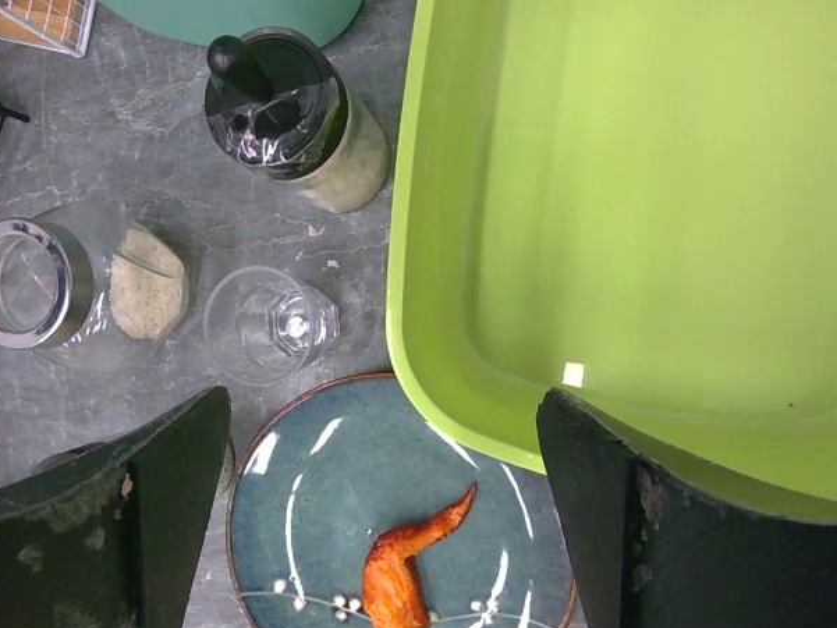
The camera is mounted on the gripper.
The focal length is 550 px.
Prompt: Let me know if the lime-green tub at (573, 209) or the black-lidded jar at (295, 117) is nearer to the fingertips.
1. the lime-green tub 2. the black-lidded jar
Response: 2. the black-lidded jar

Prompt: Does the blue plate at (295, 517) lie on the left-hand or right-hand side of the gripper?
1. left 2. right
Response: 1. left

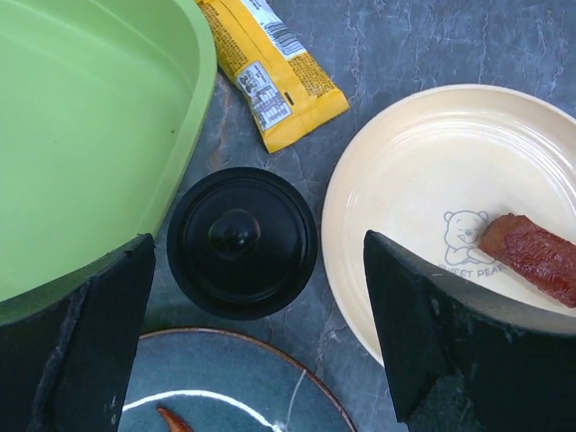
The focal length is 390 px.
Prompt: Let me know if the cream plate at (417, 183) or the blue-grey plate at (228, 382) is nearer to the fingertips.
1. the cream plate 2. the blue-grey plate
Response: 2. the blue-grey plate

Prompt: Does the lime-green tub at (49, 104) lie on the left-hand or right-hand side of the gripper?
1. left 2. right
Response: 1. left

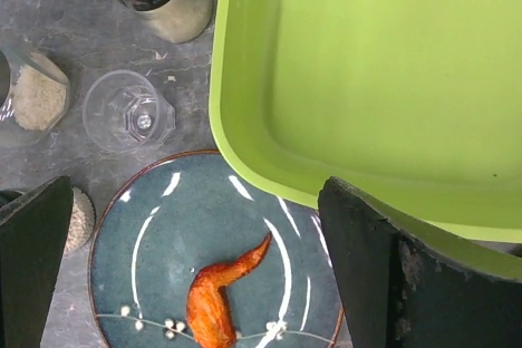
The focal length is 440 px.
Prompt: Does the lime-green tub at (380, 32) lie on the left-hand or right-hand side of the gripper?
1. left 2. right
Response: 2. right

